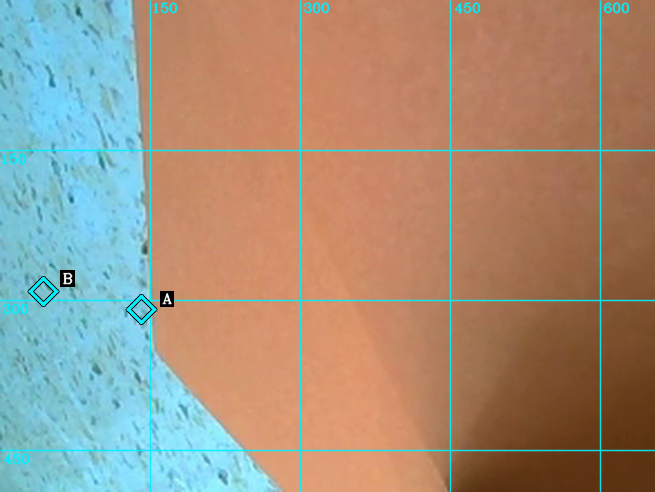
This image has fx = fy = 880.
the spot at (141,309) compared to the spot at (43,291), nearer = spot at (141,309)
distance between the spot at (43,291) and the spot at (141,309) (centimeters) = 4.9
